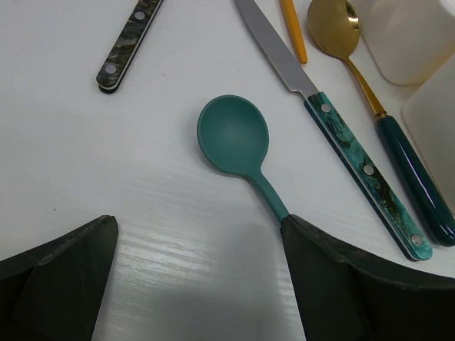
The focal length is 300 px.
Suppose a straight sweep across the picture passes the silver serrated knife located at (410, 237) and then the dark-handled silver knife located at (109, 78). Does it end on the right or left side?
Answer: Left.
If you average the pixel positions of the dark-handled silver knife located at (109, 78) and the silver serrated knife located at (410, 237), is the result to the right or left of the dark-handled silver knife located at (109, 78)?
Answer: Right.
Suppose the image is rotated 180 degrees. Which of the dark-handled silver knife located at (109, 78) or the silver serrated knife located at (410, 237) would end up nearer the top edge?
Answer: The silver serrated knife.
